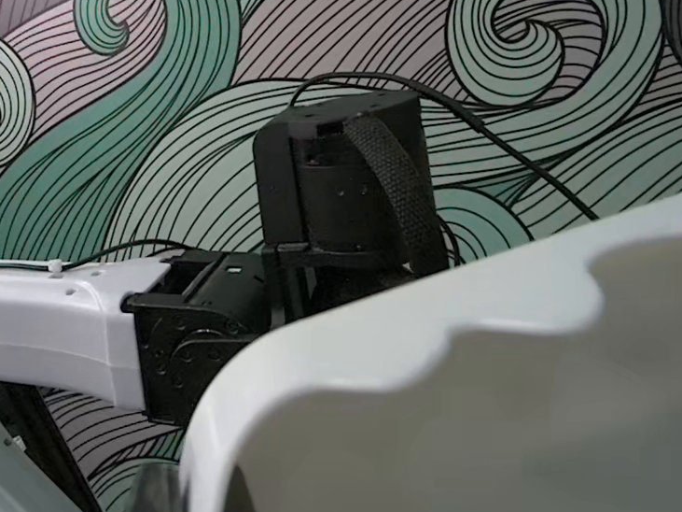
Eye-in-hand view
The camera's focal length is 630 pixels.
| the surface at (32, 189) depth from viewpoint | 64 cm. |
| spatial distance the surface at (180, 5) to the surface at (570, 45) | 35 cm. |
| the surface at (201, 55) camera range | 60 cm. |
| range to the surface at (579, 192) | 64 cm. |
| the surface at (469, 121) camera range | 62 cm. |
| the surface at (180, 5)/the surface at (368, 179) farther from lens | The surface at (180, 5). |
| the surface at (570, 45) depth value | 60 cm. |
